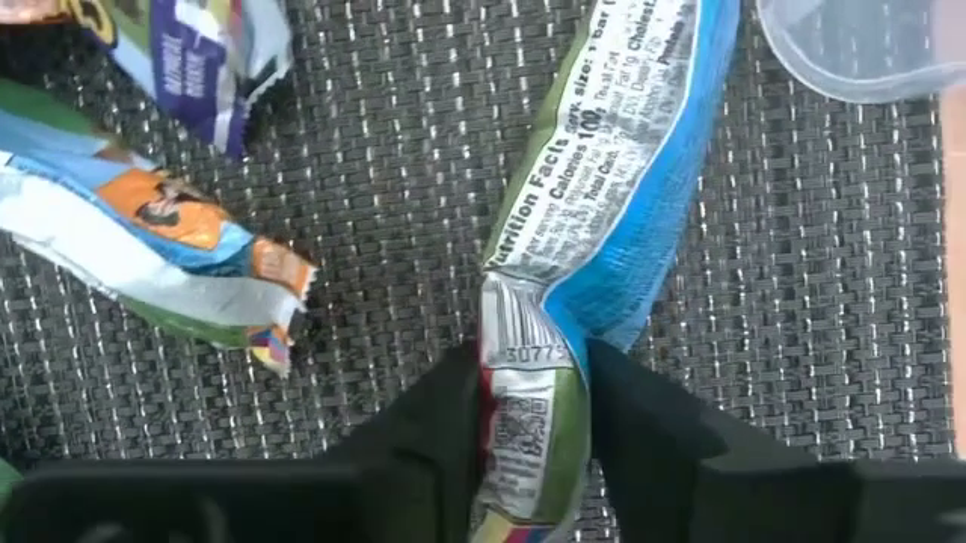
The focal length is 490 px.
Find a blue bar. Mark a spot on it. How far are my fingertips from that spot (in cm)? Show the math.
Where the fingertips would meet: pixel (532, 358), depth ≈ 10.9 cm
Blue bar: pixel (606, 227), depth ≈ 9.5 cm
Forward = object depth − fingertip depth = 9.5 − 10.9 = -1.4 cm
Right of the fingertips ≈ 1.3 cm
Down from the fingertips ≈ -2.8 cm
Straight-line distance = √(forward² + right² + down²) = √((-1.4)² + 1.3² + (-2.8)²) = 3.4 cm
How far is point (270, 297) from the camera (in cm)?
9.8
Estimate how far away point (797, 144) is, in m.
0.110
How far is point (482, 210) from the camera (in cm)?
11.5
